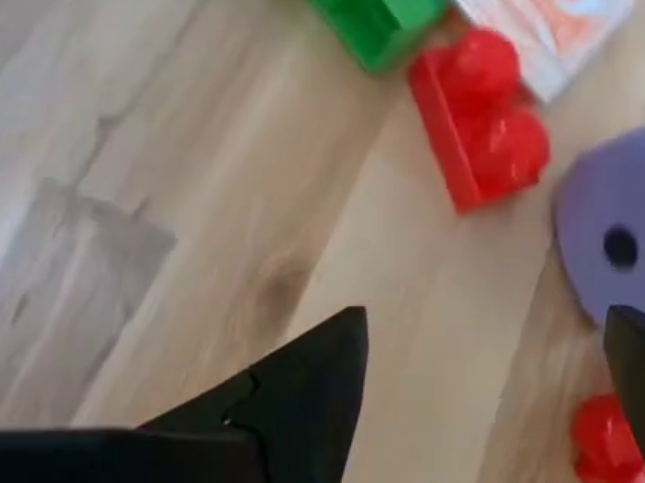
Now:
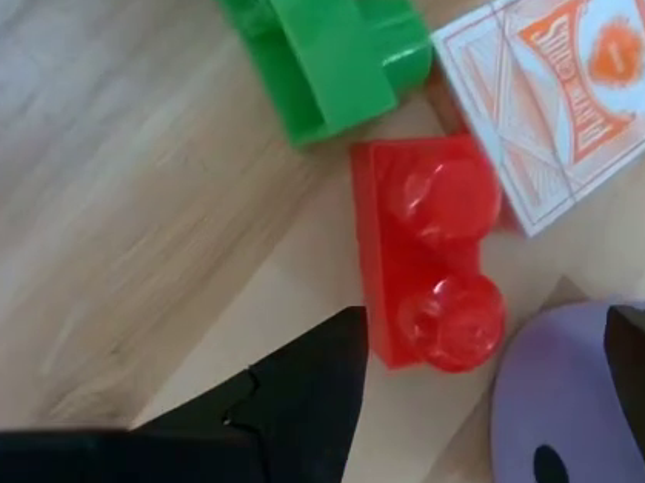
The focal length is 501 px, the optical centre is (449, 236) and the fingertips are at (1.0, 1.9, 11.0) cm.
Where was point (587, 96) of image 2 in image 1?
[552, 7]
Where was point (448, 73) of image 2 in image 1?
[459, 2]
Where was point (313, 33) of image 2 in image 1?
out of view
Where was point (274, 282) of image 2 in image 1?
[380, 167]
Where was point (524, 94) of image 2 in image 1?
[509, 10]
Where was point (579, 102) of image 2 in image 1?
[548, 12]
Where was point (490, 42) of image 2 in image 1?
out of view
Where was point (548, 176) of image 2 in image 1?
[545, 62]
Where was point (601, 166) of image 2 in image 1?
[579, 54]
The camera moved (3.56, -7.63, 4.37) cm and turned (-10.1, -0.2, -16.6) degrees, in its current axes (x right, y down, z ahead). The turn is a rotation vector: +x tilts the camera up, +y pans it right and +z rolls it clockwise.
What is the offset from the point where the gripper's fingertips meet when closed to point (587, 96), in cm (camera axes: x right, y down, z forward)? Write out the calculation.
Same point in image 1: (552, 7)
Lens distortion: small
Corrected for the turn = (552, 7) rotated by (10.1, 0.2, 16.6) degrees = (645, -64)
Shift in y = -64 - 96 = -160 px
Pixels from centre = -64 - 236 = -300 px
Depth = (focal length * move down - pixels from centre * move ahead) / shift = (501 * (-7.63) - (-300) * 4.37) / (-160) = (-3822.63 - (-1311)) / (-160) = -2511.63 / (-160) = 15.7 cm
Right of the camera = (x - centre x) * depth / focal length = (587 - 449) * 15.7 / 501 = 4.3 cm
Down from the camera = (y - centre y) * depth / focal length = (96 - 236) * 15.7 / 501 = -4.4 cm
Offset = (right, down, depth) - fingertips = (4.3, -4.4, 15.7) - (1.0, 1.9, 11.0) = (3.3, -6.3, 4.7) cm
Is that point where the fingertips would close? no
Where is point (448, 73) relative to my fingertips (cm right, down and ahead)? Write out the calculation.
Same point in image 1: (459, 2)
Lens distortion: small
Corrected for the turn = (459, 2) rotated by (10.1, 0.2, 16.6) degrees = (549, -100)
Shift in y = -100 - 73 = -173 px
Pixels from centre = -100 - 236 = -336 px
Depth = (focal length * move down - pixels from centre * move ahead) / shift = (501 * (-7.63) - (-336) * 4.37) / (-173) = (-3822.63 - (-1468.32)) / (-173) = -2354.31 / (-173) = 13.6 cm
Right of the camera = (x - centre x) * depth / focal length = (448 - 449) * 13.6 / 501 = 0.0 cm
Down from the camera = (y - centre y) * depth / focal length = (73 - 236) * 13.6 / 501 = -4.4 cm
Offset = (right, down, depth) - fingertips = (0.0, -4.4, 13.6) - (1.0, 1.9, 11.0) = (-1.0, -6.3, 2.6) cm
Is that point where the fingertips would close? no
